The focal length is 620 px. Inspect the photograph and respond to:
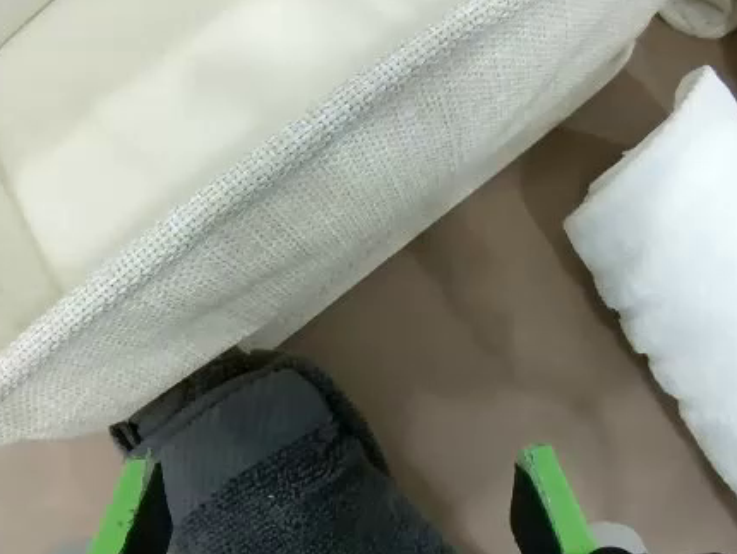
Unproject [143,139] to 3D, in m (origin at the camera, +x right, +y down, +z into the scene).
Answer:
(-0.098, -0.061, 0.256)

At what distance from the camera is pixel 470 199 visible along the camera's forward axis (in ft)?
0.813

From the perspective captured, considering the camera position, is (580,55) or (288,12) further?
(288,12)

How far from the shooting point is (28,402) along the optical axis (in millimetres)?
123

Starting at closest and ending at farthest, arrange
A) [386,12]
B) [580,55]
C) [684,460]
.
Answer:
[580,55] → [684,460] → [386,12]

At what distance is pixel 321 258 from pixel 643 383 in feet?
0.484

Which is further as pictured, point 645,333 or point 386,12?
point 386,12

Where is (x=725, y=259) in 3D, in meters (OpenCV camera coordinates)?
(0.111, -0.006, 0.171)

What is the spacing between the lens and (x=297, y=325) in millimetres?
241

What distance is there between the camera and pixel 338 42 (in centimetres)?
25.7

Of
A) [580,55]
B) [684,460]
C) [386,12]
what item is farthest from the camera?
[386,12]

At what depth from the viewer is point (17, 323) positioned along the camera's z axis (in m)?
0.211

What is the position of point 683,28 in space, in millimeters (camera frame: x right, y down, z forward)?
(149, -117, 251)

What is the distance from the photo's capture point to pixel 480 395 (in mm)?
236

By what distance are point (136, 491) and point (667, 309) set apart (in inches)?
6.48

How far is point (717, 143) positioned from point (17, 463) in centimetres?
30.5

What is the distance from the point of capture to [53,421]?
0.461ft

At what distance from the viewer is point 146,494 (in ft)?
0.382

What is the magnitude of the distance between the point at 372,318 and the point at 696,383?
124mm

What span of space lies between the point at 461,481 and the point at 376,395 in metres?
0.048

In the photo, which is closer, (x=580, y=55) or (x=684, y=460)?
(x=580, y=55)

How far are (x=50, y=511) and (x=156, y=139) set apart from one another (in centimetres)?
17.3

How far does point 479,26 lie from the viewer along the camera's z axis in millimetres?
112
